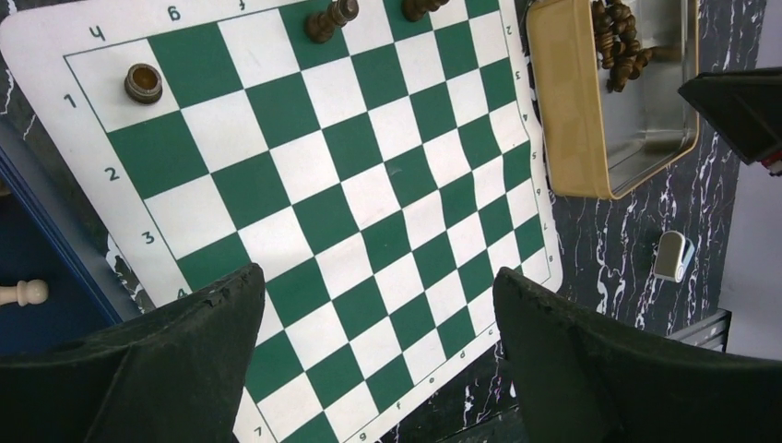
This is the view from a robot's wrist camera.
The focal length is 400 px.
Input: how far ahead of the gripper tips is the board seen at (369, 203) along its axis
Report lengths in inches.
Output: 4.4 inches
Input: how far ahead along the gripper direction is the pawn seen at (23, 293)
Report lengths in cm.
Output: 0.9 centimetres
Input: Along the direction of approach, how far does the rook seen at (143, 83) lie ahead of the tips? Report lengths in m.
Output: 0.084 metres
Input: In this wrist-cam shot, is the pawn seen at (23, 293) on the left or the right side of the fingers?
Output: left
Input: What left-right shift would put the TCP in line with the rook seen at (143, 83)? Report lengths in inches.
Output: left by 4.3 inches
